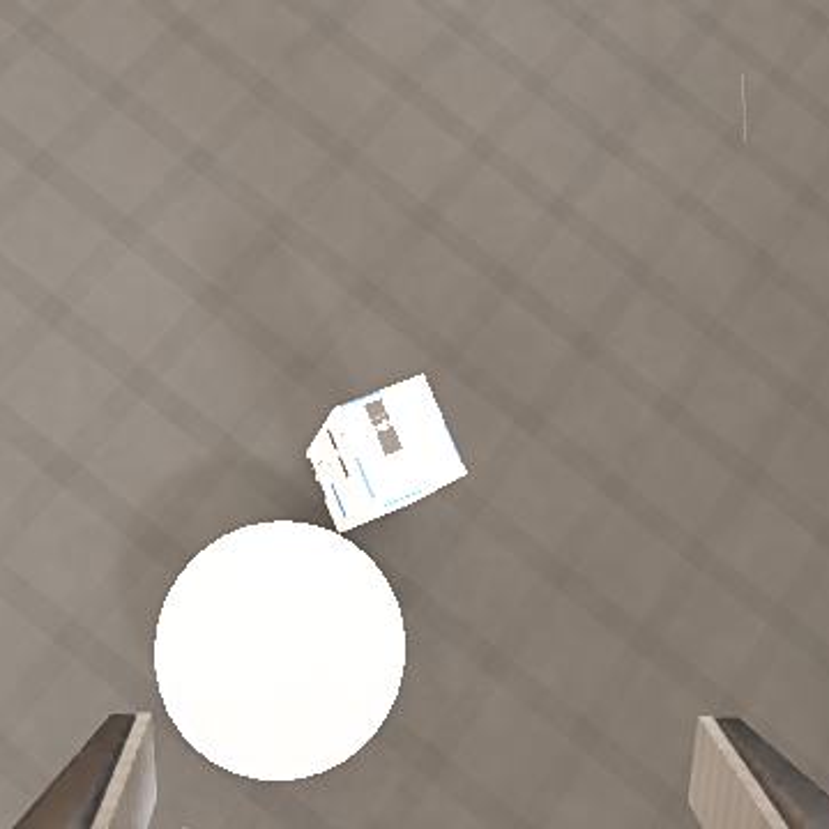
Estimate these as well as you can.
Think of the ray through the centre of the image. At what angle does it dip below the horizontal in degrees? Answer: 71
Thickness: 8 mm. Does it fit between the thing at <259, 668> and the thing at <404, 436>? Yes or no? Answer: No.
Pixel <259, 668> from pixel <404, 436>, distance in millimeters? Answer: 108
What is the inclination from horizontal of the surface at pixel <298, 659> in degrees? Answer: 0
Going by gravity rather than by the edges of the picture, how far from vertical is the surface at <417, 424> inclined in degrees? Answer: 90
